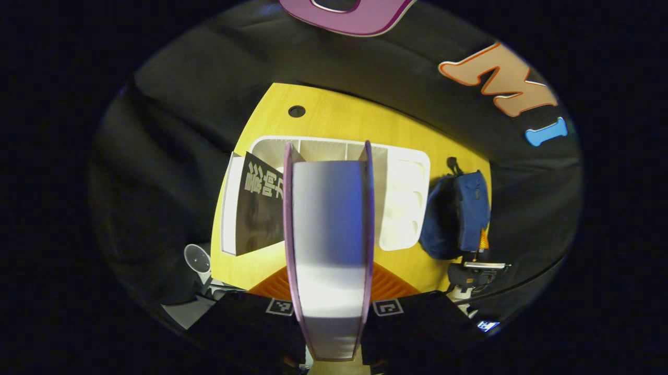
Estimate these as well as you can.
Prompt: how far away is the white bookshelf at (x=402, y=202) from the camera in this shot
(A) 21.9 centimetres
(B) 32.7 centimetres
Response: B

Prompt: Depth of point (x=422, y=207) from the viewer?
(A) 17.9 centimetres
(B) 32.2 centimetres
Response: B

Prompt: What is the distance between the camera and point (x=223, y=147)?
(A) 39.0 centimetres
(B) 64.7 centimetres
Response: B

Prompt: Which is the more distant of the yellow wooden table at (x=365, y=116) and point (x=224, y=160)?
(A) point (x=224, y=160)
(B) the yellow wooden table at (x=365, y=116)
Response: A

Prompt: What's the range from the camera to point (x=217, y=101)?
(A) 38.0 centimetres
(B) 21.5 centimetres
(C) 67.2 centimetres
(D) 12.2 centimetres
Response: A

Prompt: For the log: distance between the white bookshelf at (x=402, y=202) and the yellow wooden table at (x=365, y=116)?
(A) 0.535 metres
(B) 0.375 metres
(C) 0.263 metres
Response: B

